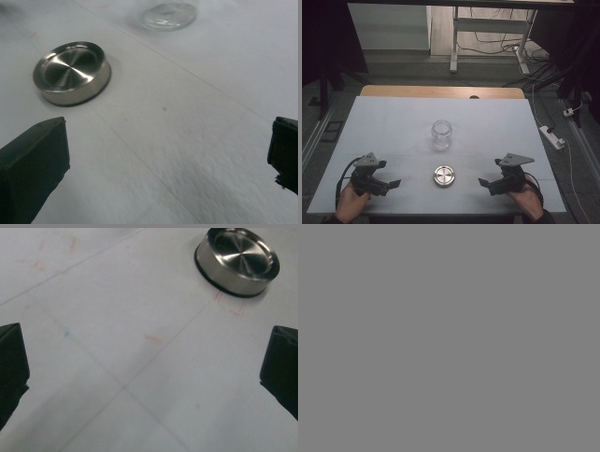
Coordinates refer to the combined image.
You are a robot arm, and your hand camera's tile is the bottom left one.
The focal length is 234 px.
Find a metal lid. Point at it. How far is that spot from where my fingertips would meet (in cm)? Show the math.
Where the fingertips would meet: at (140, 344), depth ≈ 10.8 cm
Metal lid: at (237, 259), depth ≈ 20.3 cm
Forward = object depth - fingertip depth = 20.3 - 10.8 = 9.5 cm
Right of the fingertips ≈ 8.9 cm
Down from the fingertips ≈ -7.8 cm
Straight-line distance = √(forward² + right² + down²) = √(9.5² + 8.9² + (-7.8)²) = 15.2 cm
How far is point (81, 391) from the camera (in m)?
0.13
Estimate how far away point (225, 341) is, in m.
0.18
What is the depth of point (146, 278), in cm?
18.9
